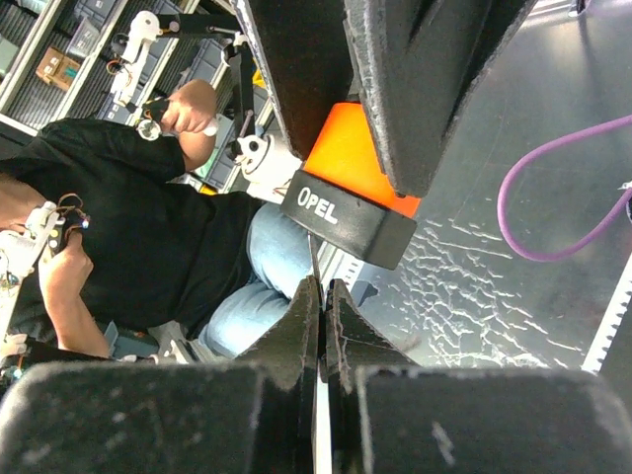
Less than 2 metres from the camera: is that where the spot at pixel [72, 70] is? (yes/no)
no
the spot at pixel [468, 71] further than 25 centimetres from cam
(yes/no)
no
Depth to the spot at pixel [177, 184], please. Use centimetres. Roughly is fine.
102 centimetres
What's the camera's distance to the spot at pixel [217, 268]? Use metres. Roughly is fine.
0.96 metres
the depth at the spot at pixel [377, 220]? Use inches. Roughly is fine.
4 inches
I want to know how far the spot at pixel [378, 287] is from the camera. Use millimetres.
607 millimetres
